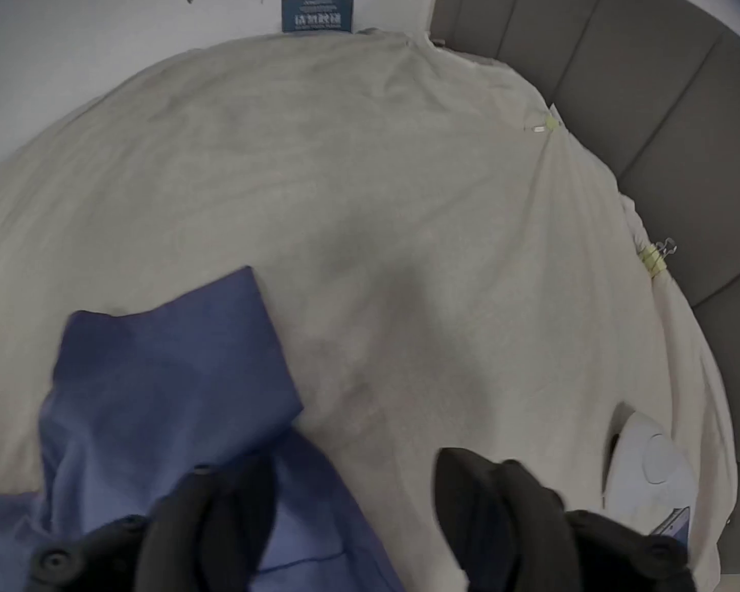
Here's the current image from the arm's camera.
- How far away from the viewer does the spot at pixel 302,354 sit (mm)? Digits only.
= 130
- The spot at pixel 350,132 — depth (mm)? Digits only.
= 222
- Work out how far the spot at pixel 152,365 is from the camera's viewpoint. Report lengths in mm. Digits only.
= 113
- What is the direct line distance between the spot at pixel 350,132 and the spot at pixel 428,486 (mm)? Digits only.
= 253
